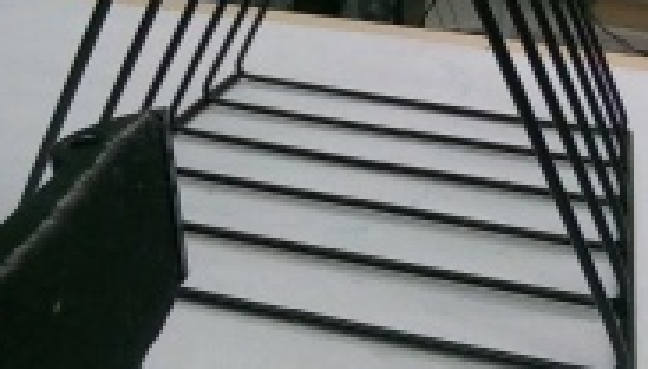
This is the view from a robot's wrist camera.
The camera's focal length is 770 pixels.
1. Can you tell how far the surface at (426,260) is from the camera?
0.254 m
2. Measure the straight-line distance from the surface at (203,321) to the surface at (635,193).
0.171 m
3. Roughly how far is the surface at (125,324) from the surface at (426,260) in the actual scene?
0.175 m
